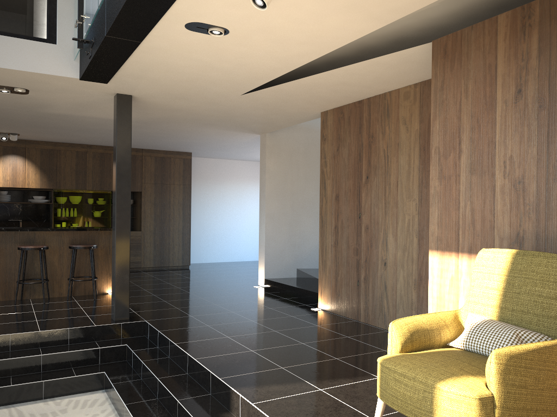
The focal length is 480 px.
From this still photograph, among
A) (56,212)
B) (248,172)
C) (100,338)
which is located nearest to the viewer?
(100,338)

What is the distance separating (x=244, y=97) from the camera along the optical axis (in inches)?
229

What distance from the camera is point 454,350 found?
9.28 feet

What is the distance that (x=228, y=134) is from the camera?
28.3ft

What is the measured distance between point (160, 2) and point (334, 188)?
3.64 metres

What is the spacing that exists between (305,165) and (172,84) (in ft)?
12.4

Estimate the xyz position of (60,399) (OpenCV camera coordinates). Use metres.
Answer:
(-2.13, 1.80, 4.70)

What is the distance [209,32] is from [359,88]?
7.12ft

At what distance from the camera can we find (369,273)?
570 cm

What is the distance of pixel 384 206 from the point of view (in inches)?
216

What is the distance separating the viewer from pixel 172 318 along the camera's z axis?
588 cm

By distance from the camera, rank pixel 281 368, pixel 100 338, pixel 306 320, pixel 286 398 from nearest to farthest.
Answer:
pixel 286 398, pixel 281 368, pixel 100 338, pixel 306 320

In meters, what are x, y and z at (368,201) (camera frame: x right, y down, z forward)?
(1.07, -0.16, 5.72)

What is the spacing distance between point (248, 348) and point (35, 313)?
3.15 metres

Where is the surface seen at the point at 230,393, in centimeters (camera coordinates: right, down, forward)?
(-35, 133, 358)

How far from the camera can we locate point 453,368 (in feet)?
8.09

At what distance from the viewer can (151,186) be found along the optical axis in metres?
10.8

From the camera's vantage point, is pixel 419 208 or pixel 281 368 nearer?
pixel 281 368

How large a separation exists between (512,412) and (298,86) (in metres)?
3.91

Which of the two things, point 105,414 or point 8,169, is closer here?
point 105,414

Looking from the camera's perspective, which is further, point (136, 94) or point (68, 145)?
point (68, 145)

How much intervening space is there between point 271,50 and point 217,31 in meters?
0.60

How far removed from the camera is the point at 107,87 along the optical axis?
541 centimetres
